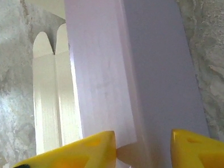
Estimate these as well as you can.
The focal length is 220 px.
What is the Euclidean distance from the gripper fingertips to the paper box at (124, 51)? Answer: I estimate 3.9 centimetres.
